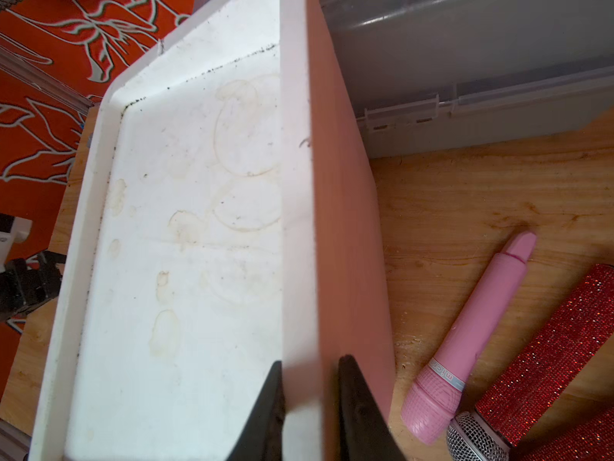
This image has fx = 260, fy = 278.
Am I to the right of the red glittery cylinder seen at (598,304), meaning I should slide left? No
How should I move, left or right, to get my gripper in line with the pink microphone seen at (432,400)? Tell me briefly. Right.
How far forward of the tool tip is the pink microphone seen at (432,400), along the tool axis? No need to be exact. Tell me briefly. Around 10 cm forward.
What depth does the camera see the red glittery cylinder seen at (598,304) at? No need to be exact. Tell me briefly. Looks like 24 cm.
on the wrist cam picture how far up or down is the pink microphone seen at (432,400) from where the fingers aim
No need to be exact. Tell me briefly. Should be 18 cm down.
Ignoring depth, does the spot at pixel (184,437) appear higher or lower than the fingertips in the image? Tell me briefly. In the image, the spot at pixel (184,437) appears lower than the fingertips.
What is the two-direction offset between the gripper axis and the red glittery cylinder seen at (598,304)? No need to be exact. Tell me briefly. Shift 26 cm right and 8 cm down.
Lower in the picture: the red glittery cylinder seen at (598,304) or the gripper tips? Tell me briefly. The gripper tips are lower in the picture.
